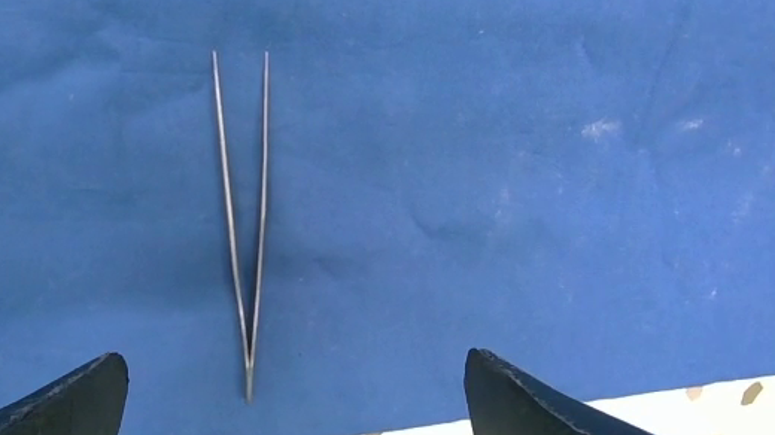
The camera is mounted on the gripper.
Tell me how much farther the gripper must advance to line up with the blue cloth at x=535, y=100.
That'd be 0.115 metres.

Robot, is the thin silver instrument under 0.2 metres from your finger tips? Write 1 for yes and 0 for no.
1

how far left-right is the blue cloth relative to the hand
About 0.089 metres right.

